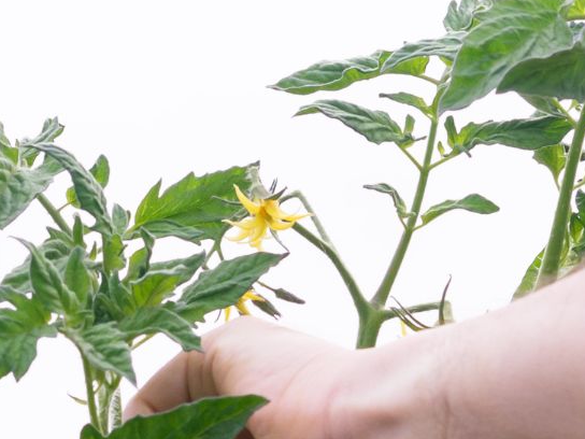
Query: Where along the depth axis is the yellow flower at pixel (260, 220), counting from the camera? Report lengths in millimeters.
Result: 752
Query: From this photo, how wide is the green stem at pixel (404, 236)? Report lengths in millimeters.
Result: 5
Query: need width of the yellow flower at pixel (260, 220)
Report lengths in millimeters.
Result: 24
